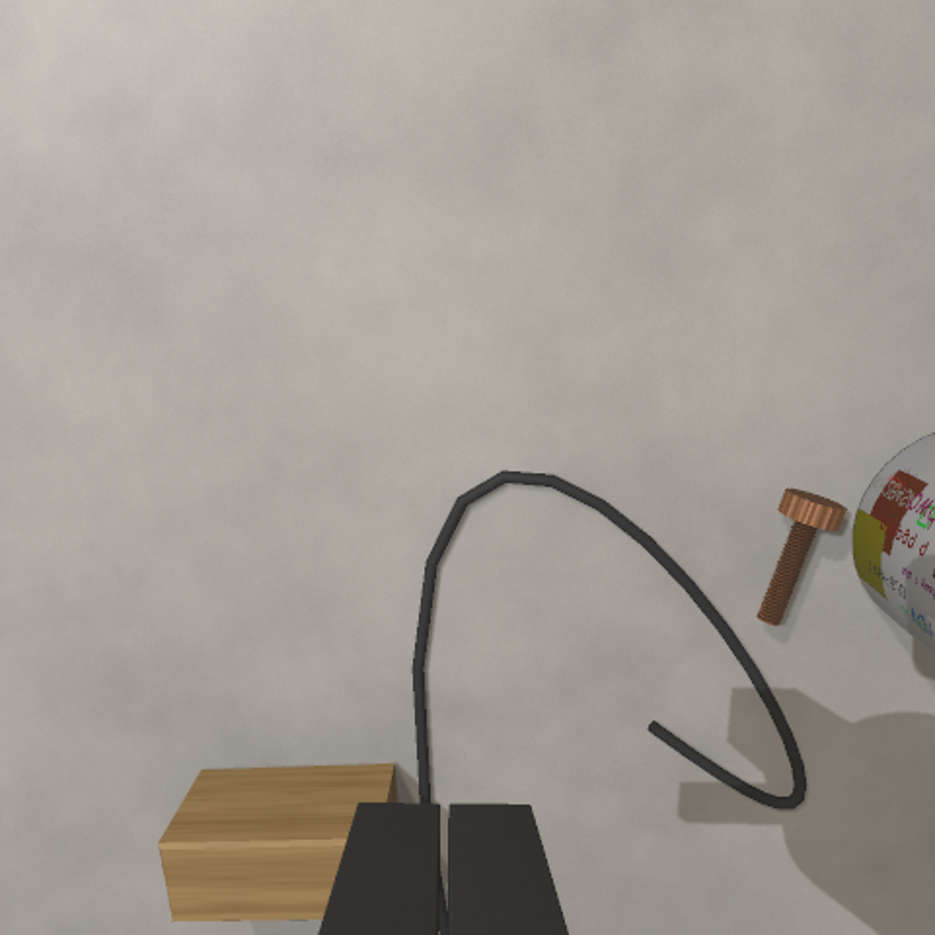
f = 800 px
Measured only along the gripper's pointing direction, how far away from the fingertips is the block at (265, 840)? Measure in cm. Return JSON.
=> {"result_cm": 14.9}
How far is the bolt at (795, 546) from the end of the gripper fingers? Measure in cm. Return JSON.
=> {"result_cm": 20.5}
Still short of the point at (285, 743) after the jaws advance 11 cm straight ahead? Return JSON.
=> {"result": true}
In the end effector's frame, what displacement reaches the point at (347, 28)? Measure in cm. Return JSON. Positive means left and down and forward.
=> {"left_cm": 3.1, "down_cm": -14.5, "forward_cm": 18.8}
